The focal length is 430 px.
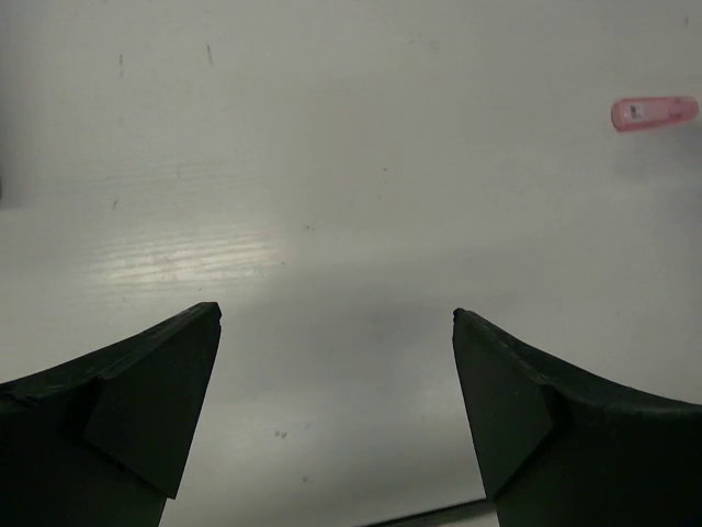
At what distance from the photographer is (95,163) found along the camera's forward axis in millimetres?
309

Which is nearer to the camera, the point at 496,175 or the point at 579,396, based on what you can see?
the point at 579,396

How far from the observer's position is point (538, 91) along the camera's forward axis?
37.2 centimetres

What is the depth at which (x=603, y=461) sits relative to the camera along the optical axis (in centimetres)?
6.2

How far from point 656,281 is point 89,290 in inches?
18.69

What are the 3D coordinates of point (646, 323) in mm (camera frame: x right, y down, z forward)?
(269, 51, 387)

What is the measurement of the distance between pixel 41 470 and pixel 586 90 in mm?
449

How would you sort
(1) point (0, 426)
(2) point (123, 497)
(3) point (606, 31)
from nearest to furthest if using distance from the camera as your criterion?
(1) point (0, 426) → (2) point (123, 497) → (3) point (606, 31)

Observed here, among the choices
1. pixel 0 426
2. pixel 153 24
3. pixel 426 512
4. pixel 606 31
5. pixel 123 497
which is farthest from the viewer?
pixel 606 31

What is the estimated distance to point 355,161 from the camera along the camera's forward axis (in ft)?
1.13

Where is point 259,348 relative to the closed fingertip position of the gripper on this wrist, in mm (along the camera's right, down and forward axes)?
(-64, 45, 178)

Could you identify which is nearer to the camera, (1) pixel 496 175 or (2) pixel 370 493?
(2) pixel 370 493

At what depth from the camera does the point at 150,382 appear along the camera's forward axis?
99 millimetres

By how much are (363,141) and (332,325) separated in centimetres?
14.8

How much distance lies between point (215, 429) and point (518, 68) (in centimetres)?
38.6

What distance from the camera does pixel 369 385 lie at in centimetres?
34.2

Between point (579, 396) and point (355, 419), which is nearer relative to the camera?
point (579, 396)

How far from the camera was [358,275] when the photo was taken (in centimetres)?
34.2

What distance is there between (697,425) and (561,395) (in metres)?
0.03

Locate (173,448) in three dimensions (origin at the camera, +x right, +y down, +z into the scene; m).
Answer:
(-0.046, 0.047, 0.112)

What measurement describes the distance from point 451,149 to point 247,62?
0.18 m

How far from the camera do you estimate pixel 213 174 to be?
1.063 ft

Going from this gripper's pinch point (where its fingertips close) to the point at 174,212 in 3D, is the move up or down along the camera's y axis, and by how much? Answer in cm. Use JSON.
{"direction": "up", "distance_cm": 5.7}

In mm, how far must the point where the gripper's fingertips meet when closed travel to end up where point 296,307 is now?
188

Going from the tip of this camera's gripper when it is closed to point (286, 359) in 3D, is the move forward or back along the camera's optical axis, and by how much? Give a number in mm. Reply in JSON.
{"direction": "forward", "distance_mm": 182}

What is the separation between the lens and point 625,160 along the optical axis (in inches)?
15.21

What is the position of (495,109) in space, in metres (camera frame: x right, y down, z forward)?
(0.123, -0.135, 0.365)
